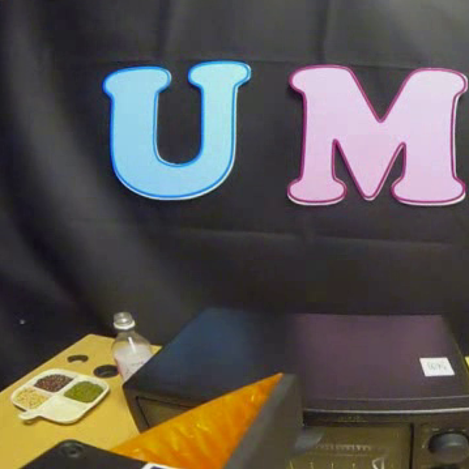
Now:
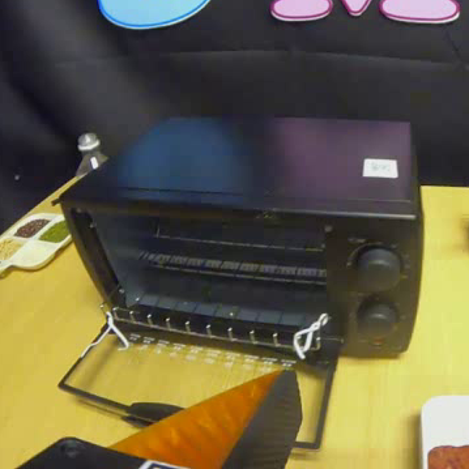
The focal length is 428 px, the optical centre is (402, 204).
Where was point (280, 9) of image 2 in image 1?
[296, 193]
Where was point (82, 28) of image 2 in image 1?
[96, 185]
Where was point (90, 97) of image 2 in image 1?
[103, 262]
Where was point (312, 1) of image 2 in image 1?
[327, 185]
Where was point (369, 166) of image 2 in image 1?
[426, 365]
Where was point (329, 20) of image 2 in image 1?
[344, 205]
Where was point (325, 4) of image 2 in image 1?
[340, 188]
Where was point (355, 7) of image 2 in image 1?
[369, 191]
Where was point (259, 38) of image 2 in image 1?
[275, 220]
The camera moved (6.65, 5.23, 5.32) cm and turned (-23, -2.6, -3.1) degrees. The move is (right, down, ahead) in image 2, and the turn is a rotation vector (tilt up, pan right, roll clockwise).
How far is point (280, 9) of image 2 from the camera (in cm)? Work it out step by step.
Same point in image 1: (296, 193)
Lens distortion: too large to triangulate
Depth: about 70.5 cm
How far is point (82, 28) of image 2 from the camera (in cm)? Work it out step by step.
Same point in image 1: (96, 185)
Lens distortion: too large to triangulate
Depth: about 61.6 cm
